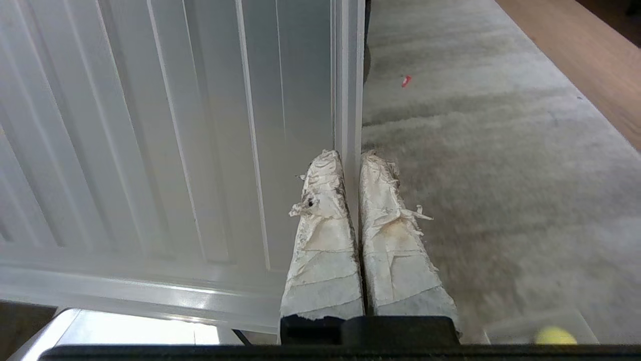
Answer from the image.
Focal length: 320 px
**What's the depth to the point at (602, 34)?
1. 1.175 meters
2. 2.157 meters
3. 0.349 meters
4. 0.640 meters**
1.

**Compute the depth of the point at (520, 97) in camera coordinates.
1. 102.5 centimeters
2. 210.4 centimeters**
1.

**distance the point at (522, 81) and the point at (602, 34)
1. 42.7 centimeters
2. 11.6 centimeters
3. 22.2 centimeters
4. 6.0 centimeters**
1.

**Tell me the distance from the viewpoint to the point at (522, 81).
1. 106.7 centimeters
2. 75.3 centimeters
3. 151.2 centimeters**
1.

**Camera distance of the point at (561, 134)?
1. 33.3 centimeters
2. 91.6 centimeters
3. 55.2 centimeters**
2.

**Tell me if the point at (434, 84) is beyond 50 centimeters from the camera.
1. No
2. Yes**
2.

